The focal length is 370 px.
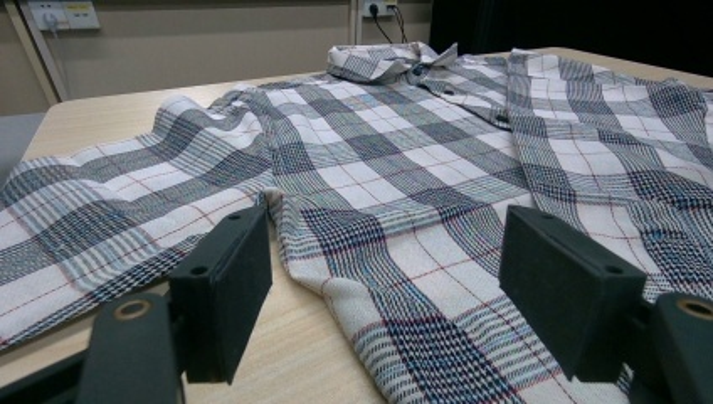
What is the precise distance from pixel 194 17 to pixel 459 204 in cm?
148.9

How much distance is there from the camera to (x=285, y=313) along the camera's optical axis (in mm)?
159

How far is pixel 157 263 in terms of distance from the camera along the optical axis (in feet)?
0.57

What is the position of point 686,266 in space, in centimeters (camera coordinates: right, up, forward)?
(16.9, -3.3, 18.5)

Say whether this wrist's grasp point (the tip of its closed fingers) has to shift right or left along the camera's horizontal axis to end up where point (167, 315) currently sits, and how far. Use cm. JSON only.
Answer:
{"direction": "left", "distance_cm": 4.2}

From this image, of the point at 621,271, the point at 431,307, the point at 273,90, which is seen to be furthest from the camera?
the point at 273,90

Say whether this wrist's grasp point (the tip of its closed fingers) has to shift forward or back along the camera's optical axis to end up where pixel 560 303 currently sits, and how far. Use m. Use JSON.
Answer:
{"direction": "back", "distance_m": 0.036}

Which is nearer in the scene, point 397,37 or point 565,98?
point 565,98

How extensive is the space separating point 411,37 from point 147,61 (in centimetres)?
118.0

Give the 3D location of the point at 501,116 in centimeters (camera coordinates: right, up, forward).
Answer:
(13.9, 8.2, 34.7)

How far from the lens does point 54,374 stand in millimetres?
57

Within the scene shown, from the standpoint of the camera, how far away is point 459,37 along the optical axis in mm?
1622

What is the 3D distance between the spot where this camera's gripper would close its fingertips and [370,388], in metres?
0.06

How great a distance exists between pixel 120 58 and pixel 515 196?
1.54 meters

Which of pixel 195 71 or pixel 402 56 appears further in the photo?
pixel 195 71

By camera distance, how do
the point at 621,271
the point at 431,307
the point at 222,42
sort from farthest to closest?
the point at 222,42
the point at 431,307
the point at 621,271

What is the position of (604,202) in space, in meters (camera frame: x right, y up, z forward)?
(0.160, 0.000, 0.232)

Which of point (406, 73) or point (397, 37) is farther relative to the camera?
point (397, 37)

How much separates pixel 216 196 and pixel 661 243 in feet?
0.85

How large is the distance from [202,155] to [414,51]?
0.37 m

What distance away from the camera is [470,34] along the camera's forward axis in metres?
1.58

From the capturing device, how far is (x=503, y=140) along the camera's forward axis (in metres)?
0.31

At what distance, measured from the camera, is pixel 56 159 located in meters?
0.26

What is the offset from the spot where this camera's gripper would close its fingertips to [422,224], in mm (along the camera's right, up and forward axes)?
(28, -5, 90)

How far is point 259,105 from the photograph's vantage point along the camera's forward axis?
0.35m

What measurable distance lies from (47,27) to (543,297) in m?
1.63

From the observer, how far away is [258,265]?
91 millimetres
